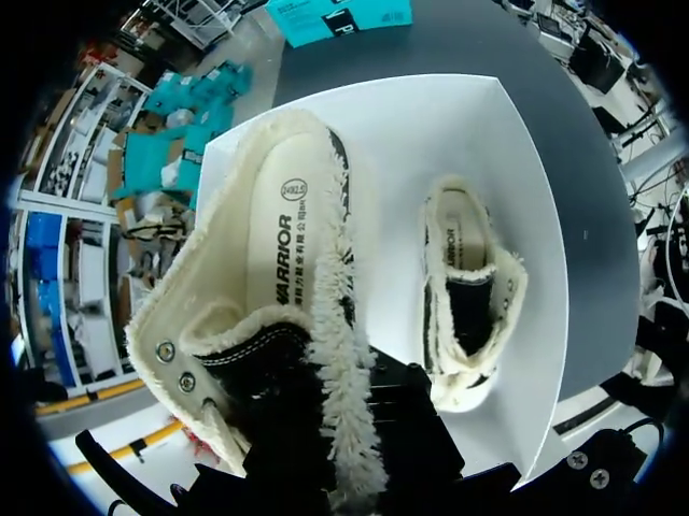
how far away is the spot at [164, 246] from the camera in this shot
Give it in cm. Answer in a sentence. I'd estimate 104 cm.
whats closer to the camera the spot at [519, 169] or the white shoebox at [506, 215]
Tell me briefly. The spot at [519, 169], I think.
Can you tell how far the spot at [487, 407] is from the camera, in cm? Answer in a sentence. I'd estimate 22 cm.
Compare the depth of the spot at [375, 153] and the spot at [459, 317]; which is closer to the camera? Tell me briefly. Closer: the spot at [459, 317]
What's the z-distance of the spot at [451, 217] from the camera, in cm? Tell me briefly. 23 cm, roughly.
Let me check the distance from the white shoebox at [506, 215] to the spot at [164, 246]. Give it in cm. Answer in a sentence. I get 154 cm.
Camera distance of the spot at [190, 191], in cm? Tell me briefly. Roughly 92 cm from the viewpoint.
